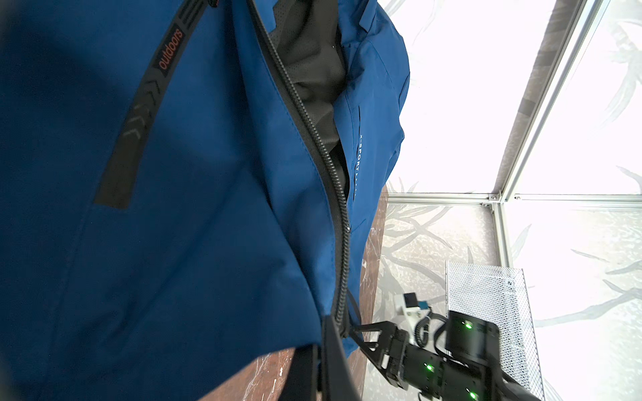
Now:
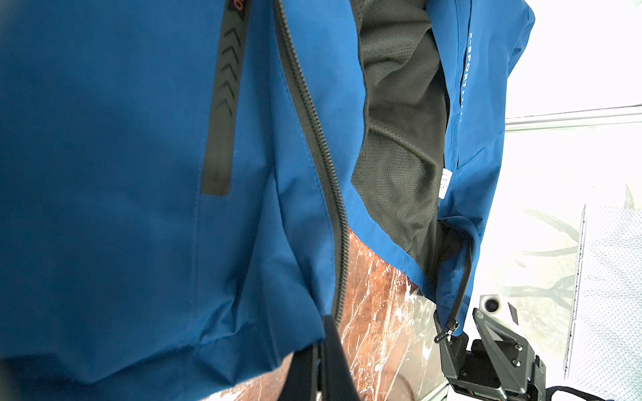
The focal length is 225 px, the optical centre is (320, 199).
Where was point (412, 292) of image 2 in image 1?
hidden
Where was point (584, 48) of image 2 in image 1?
[432, 153]
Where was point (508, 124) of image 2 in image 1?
[396, 197]
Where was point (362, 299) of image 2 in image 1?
hidden
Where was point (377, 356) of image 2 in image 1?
out of view
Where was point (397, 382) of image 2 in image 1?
out of view
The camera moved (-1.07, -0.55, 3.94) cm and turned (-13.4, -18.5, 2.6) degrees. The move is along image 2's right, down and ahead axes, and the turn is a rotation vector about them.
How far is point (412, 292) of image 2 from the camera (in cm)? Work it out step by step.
In image 1: hidden, so can't triangulate
Depth by eye ≈ 34.6 cm
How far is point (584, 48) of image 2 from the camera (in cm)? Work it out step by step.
In image 1: (432, 153)
Lens distortion: small, but non-square pixels can throw off triangulation
Depth by eye ≈ 48.5 cm
